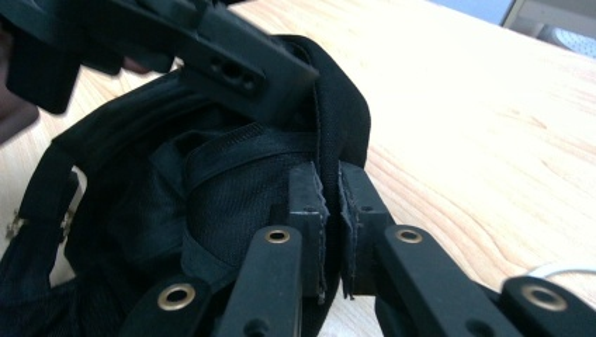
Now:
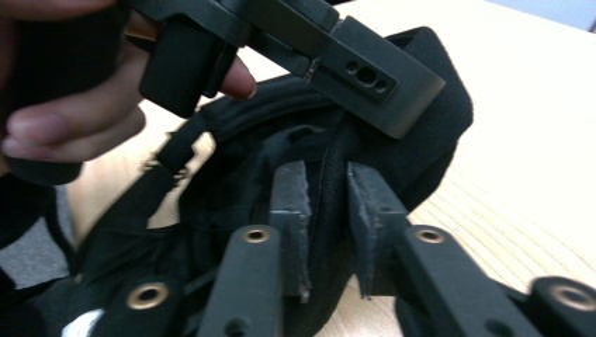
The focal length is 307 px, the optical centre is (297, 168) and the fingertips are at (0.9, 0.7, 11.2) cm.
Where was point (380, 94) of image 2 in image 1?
[248, 89]
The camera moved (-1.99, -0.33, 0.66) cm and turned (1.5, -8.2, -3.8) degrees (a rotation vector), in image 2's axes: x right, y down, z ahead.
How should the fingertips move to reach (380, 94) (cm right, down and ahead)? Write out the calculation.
In image 1: (248, 89)
Lens distortion: small
Without the rotation = (248, 89) rotated by (-1.5, 8.2, 3.8) degrees = (297, 97)
Parallax in x = 297 - 380 = -83 px
Pixels from centre = 297 - 297 = 0 px
Depth = (focal length * move right - pixels from centre * move ahead) / parallax = (307 * (-1.99) - 0 * 0.66) / (-83) = (-610.93 - 0) / (-83) = -610.93 / (-83) = 7.4 cm
Right of the camera = (x - centre x) * depth / focal length = (380 - 297) * 7.4 / 307 = 2.0 cm
Down from the camera = (y - centre y) * depth / focal length = (94 - 168) * 7.4 / 307 = -1.8 cm
Offset = (right, down, depth) - fingertips = (2.0, -1.8, 7.4) - (0.9, 0.7, 11.2) = (1.1, -2.5, -3.8) cm
Would the fingertips close on that exact spot? no
